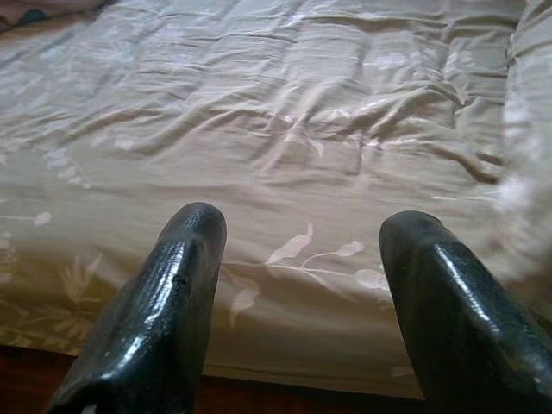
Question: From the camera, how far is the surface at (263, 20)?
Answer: 0.689 m.

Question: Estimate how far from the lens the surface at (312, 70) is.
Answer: 0.584 m.

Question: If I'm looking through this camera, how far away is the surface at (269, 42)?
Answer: 0.641 m.

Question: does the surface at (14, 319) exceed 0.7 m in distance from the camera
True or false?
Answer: False.

